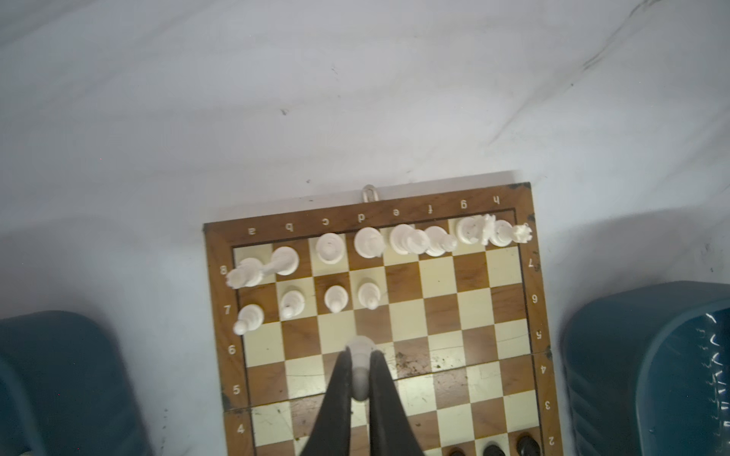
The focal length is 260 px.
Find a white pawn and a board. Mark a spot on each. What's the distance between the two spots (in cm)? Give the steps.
White pawn: pixel (249, 322), depth ~ 16.8 cm
Board: pixel (457, 325), depth ~ 18.7 cm
Offset in the image plane ~ 14.4 cm
Depth offset = 18.7 - 16.8 = 1.9 cm
Straight-line distance = sqrt(offset in the image plane**2 + depth offset**2) = sqrt(14.4**2 + 1.9**2) = 14.5 cm
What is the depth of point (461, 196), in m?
0.190
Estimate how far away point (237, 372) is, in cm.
17.4
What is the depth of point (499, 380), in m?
0.189
